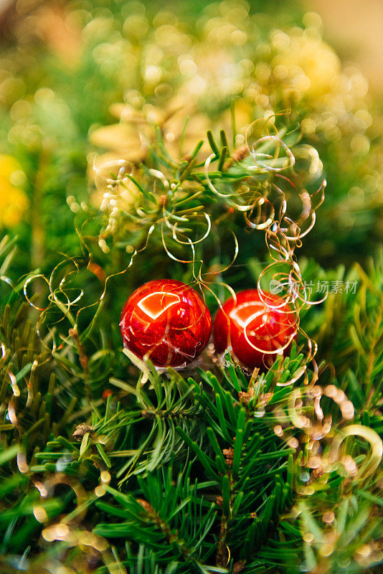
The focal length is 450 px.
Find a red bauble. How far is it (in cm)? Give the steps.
Location: (166, 323)
Edges: (123, 306), (208, 340)
Size in the image = sqrt((208 - 123)**2 + (340 - 306)**2) = 92 px
True size ~ 2.5 cm
Distance = focal length * true size / size in the image = 450 * 2.5 / 92 = 12.2 cm
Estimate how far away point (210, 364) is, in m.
0.137
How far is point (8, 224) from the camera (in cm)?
17.2
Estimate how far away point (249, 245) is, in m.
0.174
